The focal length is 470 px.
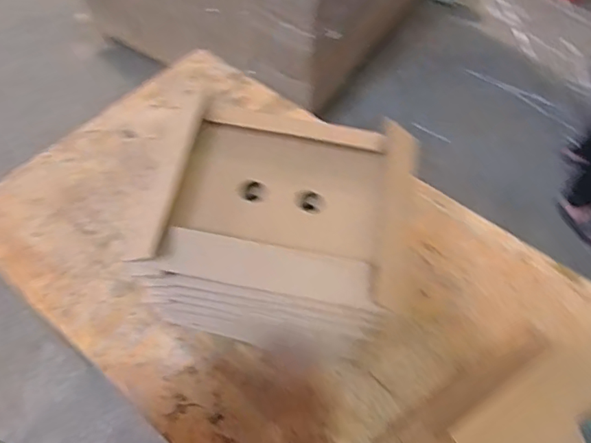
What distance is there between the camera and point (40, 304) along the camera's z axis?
27.68 inches

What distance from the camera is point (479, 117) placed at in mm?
2389

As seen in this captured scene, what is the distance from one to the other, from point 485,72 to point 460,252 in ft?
6.399

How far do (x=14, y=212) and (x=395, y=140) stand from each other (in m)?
0.651

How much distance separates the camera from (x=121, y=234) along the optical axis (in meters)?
0.781

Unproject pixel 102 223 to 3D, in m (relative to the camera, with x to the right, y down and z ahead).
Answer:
(-0.324, 0.003, 0.785)

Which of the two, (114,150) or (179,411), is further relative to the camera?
(114,150)

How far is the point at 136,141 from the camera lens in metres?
0.901

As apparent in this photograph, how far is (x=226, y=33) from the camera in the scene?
5.830 feet

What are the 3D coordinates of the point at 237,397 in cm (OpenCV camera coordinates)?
(-8.1, 24.3, 64.9)

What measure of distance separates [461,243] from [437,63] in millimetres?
1986

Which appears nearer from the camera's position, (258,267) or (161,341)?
(258,267)

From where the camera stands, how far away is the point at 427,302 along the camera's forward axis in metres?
0.765

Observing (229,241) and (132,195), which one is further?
(132,195)

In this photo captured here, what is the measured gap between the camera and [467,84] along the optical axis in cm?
245.0

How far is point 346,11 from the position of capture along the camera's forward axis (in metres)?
1.632

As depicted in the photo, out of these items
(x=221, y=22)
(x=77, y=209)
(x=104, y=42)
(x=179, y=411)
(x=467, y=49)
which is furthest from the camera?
(x=467, y=49)

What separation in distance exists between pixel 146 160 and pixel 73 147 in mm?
146

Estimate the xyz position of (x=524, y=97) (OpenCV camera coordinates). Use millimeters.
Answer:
(1093, -591, 2310)

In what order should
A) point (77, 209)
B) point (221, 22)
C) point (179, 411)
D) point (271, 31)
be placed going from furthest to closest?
point (221, 22) > point (271, 31) > point (77, 209) > point (179, 411)

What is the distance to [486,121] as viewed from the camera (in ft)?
7.745

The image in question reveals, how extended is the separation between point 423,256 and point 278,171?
0.328 metres

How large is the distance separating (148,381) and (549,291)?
2.042 feet
